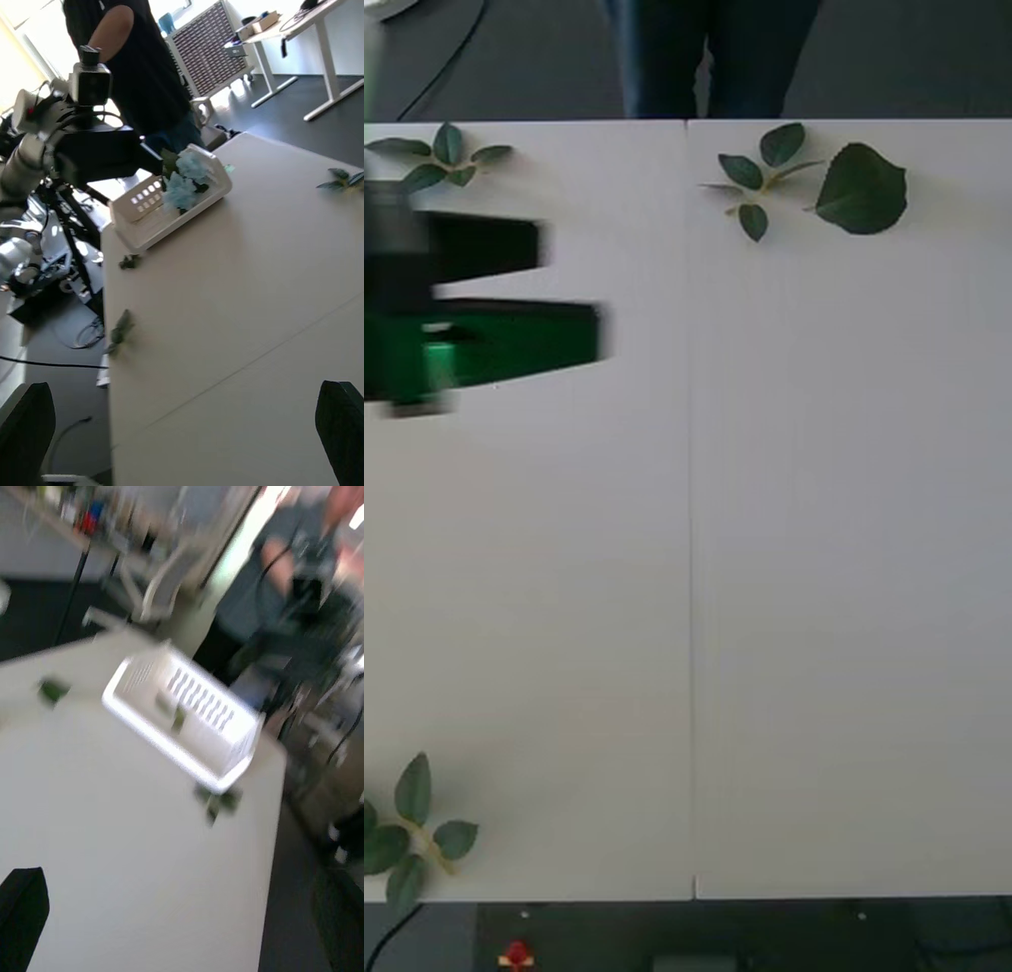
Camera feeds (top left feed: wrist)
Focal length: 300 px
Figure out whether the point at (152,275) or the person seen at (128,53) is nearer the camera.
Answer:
the point at (152,275)
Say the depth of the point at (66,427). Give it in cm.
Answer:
159.3 centimetres
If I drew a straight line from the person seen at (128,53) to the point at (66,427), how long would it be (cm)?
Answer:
183.1 centimetres
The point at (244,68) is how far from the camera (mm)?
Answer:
4205 millimetres
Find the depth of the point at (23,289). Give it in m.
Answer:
2.727 metres
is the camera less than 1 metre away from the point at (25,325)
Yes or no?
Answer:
no
